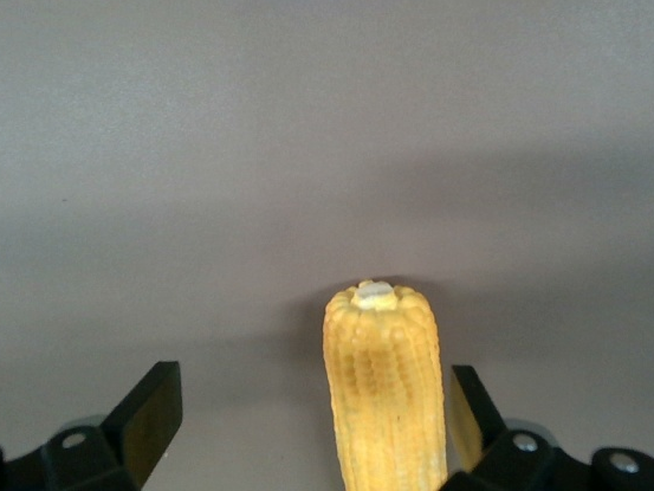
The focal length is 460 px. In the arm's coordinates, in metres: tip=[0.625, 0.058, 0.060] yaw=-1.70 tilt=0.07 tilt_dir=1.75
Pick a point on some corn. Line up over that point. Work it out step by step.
Corn: pixel (379, 325)
Going straight down, the gripper lands at: (327, 341)
Offset right in the picture ≈ 0.022 m
Offset up in the picture ≈ 0.008 m
Picture right, in the arm's axes = (cos(yaw), sin(yaw)) = (cos(-1.70), sin(-1.70)) = (-0.129, -0.992)
Picture up, in the arm's axes = (-sin(yaw), cos(yaw)) = (0.992, -0.129)
Move = offset right × picture right + offset up × picture up = 0.022 × (-0.129, -0.992) + 0.008 × (0.992, -0.129) = (0.005, -0.023) m
Target = tip + move = (0.625, 0.058) + (0.005, -0.023) = (0.630, 0.035) m
Distance to move = √(0.005² + (-0.023)²) = 0.024 m
Lined up before the move (within 0.02 m)? 0.024 ≥ 0.02, so no
